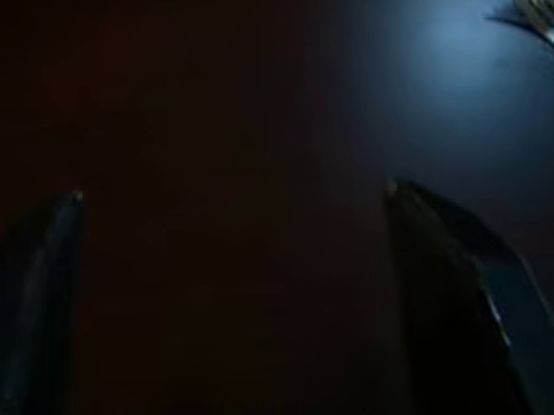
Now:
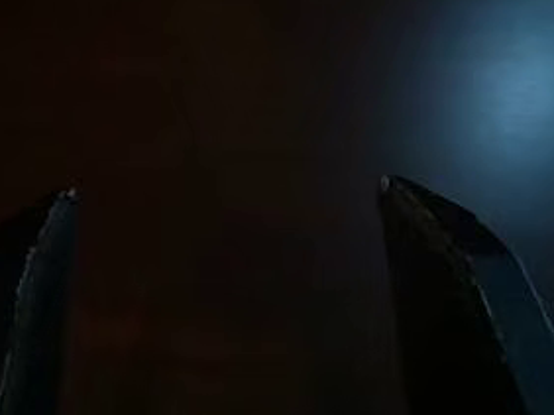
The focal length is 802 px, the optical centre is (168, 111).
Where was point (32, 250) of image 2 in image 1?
on the gripper
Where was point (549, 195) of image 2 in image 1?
hidden
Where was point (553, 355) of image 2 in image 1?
on the gripper
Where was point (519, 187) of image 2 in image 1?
hidden
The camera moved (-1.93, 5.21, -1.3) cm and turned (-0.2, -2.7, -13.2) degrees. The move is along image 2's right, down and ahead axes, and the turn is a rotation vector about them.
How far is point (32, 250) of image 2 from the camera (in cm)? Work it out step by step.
Same point in image 1: it moves with the camera, so can't triangulate
Depth ≈ 9.2 cm
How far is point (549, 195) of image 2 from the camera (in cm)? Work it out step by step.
Same point in image 1: hidden, so can't triangulate
Depth ≈ 23.9 cm
